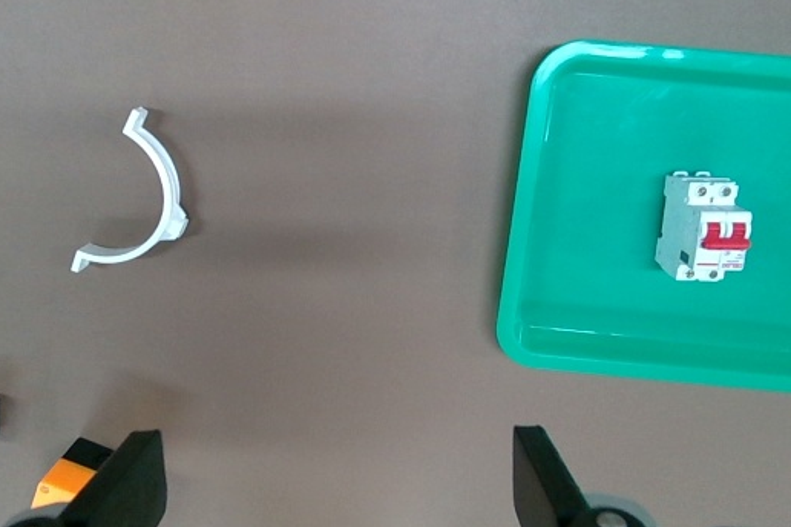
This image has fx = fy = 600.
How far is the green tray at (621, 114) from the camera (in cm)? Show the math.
Actual size ≈ 26.4 cm
Edges: (678, 380), (706, 51)
Size in the image = √((706 - 678)² + (380 - 51)²) = 330 px
Depth = focal length × actual size / size in the image = 600 × 26.4 / 330 = 48.0 cm
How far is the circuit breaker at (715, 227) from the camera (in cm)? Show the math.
Actual size ≈ 6.3 cm
Edges: (662, 223), (750, 230)
Size in the image = √((750 - 662)² + (230 - 223)²) = 88 px
Depth = focal length × actual size / size in the image = 600 × 6.3 / 88 = 43.0 cm
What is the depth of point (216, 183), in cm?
49.3
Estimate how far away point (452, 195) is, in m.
0.486
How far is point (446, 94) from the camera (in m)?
0.465
